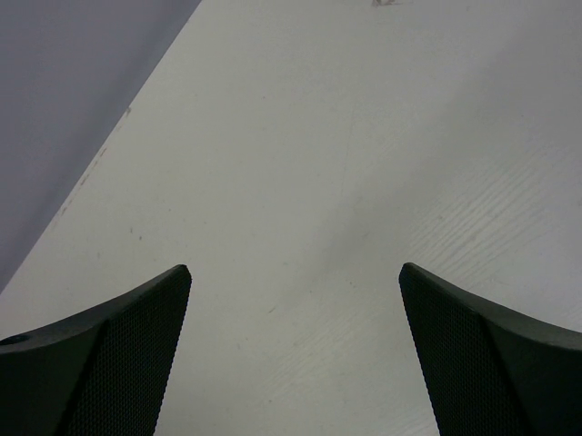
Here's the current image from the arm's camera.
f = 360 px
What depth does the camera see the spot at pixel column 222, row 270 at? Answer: approximately 43.1 centimeters
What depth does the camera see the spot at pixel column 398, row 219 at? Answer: approximately 32.7 centimeters
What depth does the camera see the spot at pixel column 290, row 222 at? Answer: approximately 38.9 centimeters
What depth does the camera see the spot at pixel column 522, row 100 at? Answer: approximately 28.6 centimeters
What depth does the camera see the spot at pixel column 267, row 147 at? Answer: approximately 41.8 centimeters
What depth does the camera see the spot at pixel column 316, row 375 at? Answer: approximately 35.1 centimeters
